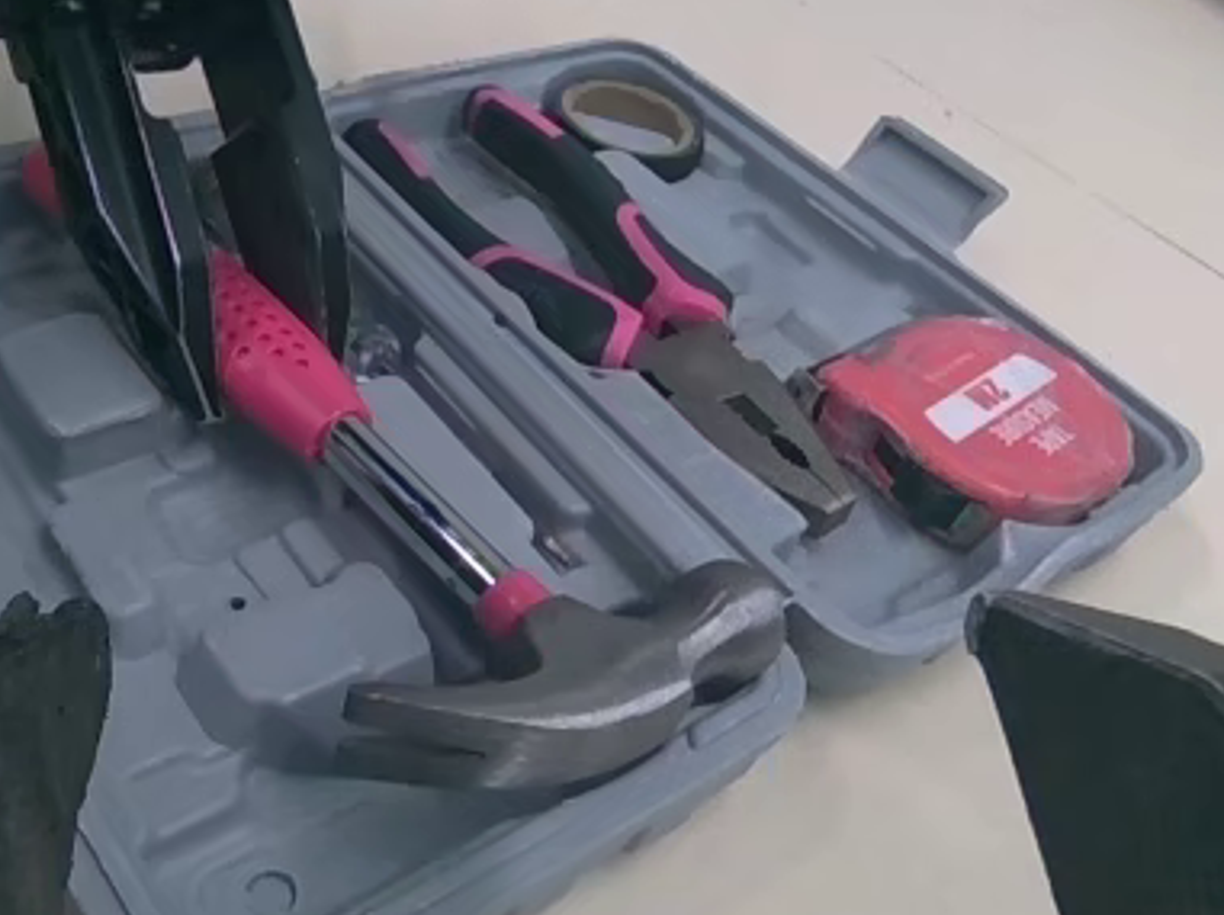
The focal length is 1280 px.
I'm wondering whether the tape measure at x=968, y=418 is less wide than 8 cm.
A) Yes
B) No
A
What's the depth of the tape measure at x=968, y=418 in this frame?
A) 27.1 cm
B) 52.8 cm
A
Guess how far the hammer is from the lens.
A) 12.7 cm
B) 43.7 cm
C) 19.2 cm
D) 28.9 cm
C
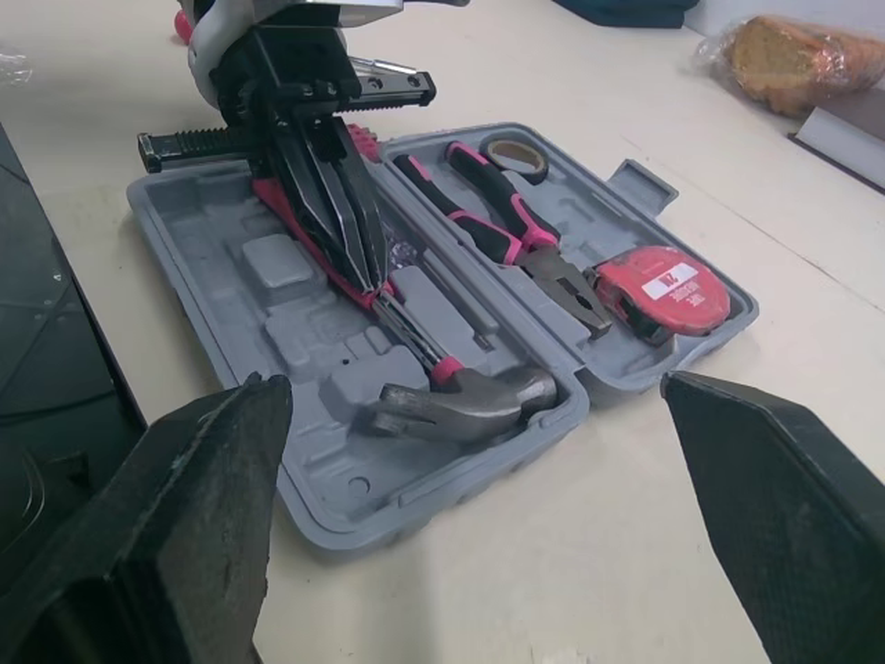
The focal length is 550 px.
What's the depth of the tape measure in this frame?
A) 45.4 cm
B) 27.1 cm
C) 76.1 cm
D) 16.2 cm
B
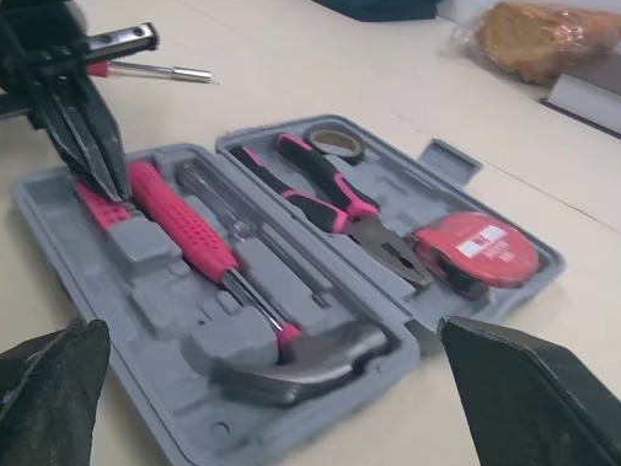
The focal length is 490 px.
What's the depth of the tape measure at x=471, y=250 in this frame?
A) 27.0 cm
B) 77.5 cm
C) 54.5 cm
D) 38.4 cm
A
